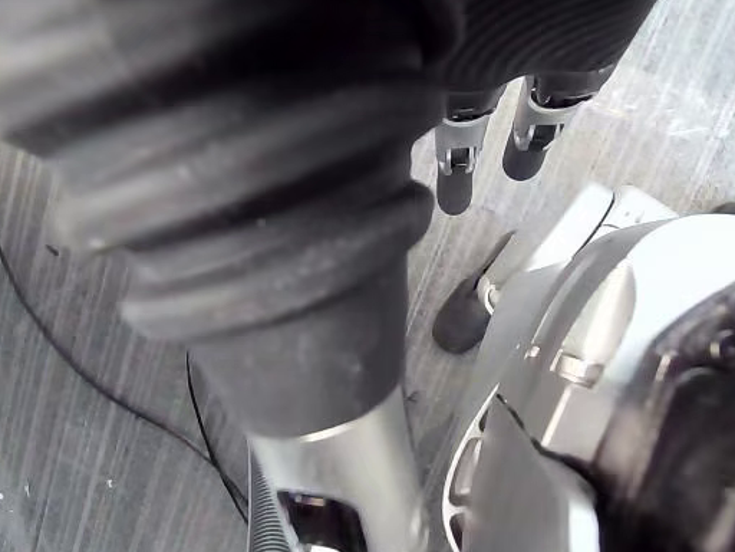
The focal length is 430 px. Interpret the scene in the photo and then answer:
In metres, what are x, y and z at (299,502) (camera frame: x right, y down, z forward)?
(-0.010, 0.032, 0.062)

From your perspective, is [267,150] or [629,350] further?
[629,350]

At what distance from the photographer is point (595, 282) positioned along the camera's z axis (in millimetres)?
141

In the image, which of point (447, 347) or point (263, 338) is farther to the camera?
point (447, 347)

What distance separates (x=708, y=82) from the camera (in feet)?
1.888

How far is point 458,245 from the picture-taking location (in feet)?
2.049

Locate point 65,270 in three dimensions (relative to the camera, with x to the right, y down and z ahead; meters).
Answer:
(-0.515, -0.009, 0.722)

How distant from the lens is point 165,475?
2.479 feet

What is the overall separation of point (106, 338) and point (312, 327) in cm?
81.1

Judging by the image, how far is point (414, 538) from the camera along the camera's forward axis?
0.231ft

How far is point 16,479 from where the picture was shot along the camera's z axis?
802 mm

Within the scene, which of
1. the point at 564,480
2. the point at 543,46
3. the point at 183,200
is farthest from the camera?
the point at 564,480

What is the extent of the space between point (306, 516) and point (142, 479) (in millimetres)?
870

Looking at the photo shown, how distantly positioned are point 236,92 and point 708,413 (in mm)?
111

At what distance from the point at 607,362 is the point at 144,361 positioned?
759 millimetres

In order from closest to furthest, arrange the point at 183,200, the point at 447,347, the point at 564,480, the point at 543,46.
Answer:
the point at 183,200 → the point at 543,46 → the point at 564,480 → the point at 447,347

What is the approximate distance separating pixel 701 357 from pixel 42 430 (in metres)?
0.994

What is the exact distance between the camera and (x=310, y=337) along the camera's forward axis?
0.056 metres

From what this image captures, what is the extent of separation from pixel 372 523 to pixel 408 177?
51mm

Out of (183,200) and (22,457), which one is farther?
(22,457)

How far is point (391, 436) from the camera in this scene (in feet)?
0.210

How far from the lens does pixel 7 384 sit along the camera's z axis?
30.44 inches

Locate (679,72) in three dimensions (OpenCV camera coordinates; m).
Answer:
(0.395, -0.257, 0.577)
